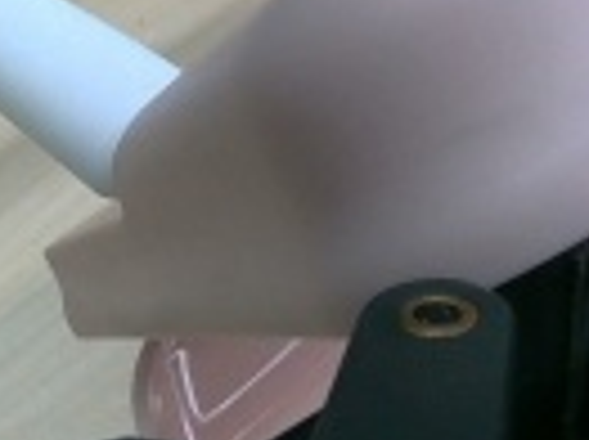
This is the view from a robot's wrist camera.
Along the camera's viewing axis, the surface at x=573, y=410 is 0.08 meters out.
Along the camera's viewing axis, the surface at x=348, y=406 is 0.07 meters out.
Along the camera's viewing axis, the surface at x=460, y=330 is 0.07 meters out.
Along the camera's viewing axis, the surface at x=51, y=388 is 0.33 meters out.
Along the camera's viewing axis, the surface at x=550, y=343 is 0.08 meters out.
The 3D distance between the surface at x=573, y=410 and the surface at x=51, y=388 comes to 0.27 meters.
